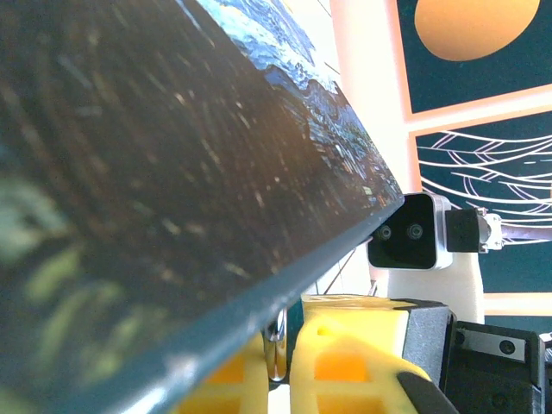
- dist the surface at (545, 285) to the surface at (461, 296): 0.554 meters
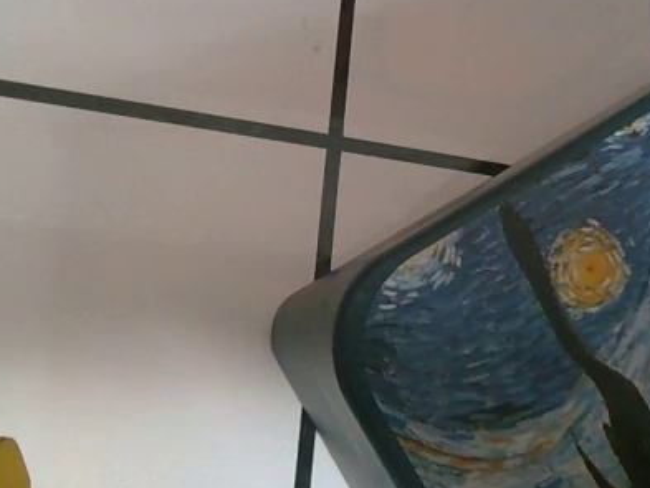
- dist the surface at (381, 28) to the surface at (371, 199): 0.047 meters
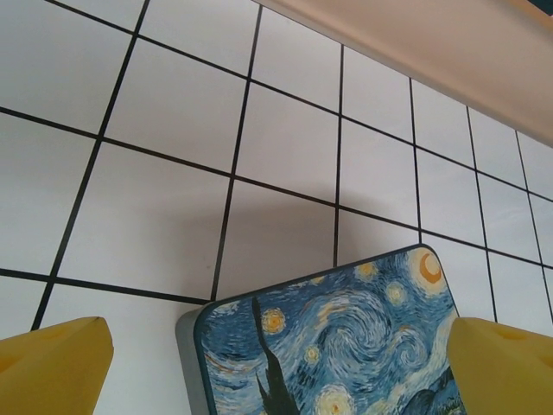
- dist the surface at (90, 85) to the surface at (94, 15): 0.065 meters
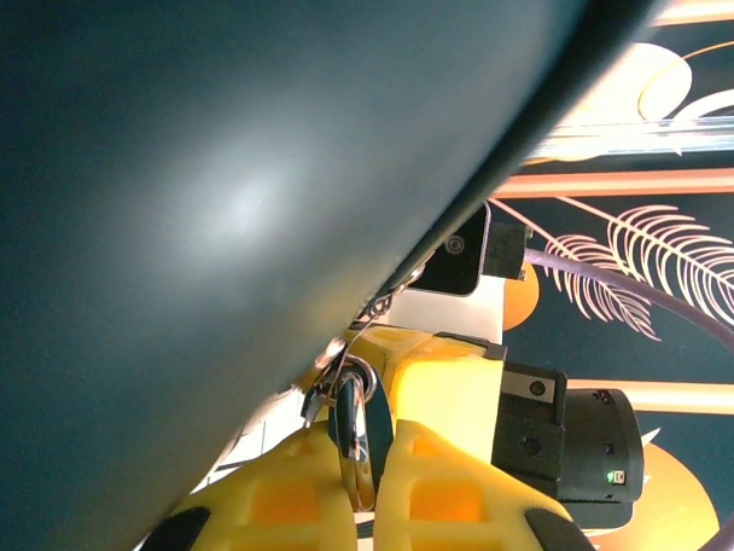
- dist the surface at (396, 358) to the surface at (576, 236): 0.769 meters
